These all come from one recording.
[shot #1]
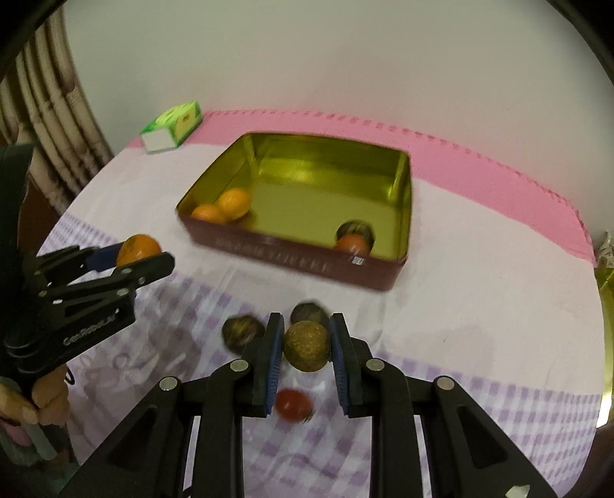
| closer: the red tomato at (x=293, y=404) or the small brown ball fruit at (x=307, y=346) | the small brown ball fruit |
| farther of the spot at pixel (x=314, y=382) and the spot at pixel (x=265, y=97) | the spot at pixel (x=265, y=97) |
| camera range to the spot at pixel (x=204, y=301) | 21.8 centimetres |
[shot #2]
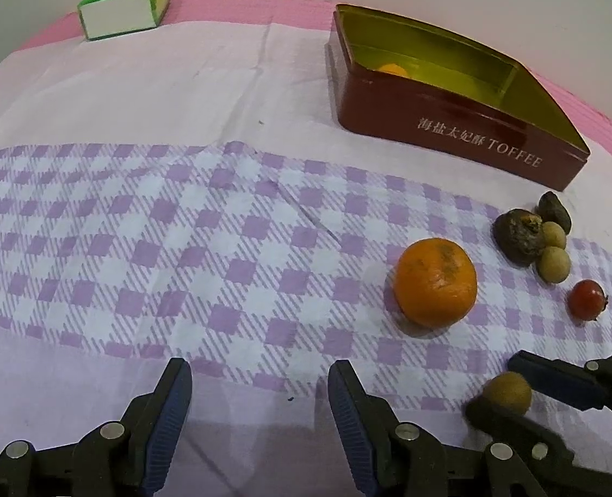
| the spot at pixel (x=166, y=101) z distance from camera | 22.6 centimetres |
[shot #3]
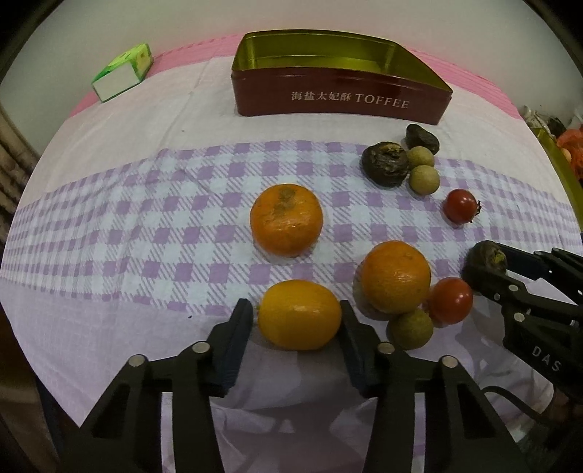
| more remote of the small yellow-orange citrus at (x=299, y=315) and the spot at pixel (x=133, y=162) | the spot at pixel (x=133, y=162) |
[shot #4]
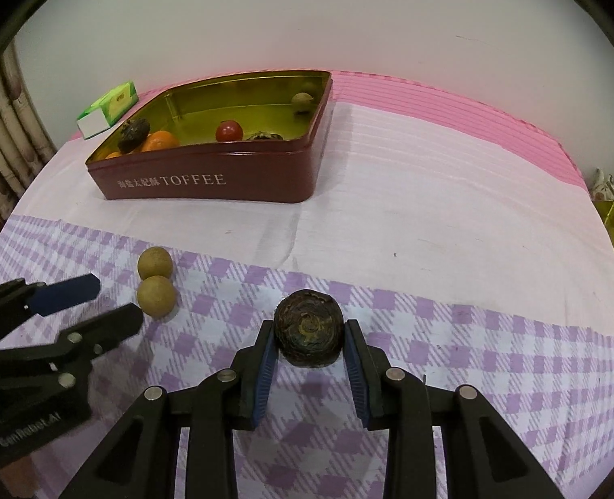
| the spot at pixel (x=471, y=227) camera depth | 16.2 centimetres |
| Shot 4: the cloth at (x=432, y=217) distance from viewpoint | 16.8 centimetres |
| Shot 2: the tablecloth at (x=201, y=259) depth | 15.6 centimetres |
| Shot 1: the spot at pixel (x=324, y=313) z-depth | 18.8 centimetres |
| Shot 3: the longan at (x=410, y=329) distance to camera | 10.3 centimetres |
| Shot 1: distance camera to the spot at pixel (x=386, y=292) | 21.2 centimetres |
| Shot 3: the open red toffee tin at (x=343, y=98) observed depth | 17.4 centimetres |
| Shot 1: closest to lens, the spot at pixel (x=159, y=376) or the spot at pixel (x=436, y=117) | the spot at pixel (x=159, y=376) |
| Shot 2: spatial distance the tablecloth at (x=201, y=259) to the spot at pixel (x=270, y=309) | 4.2 centimetres |
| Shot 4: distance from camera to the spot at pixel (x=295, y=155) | 14.6 centimetres |
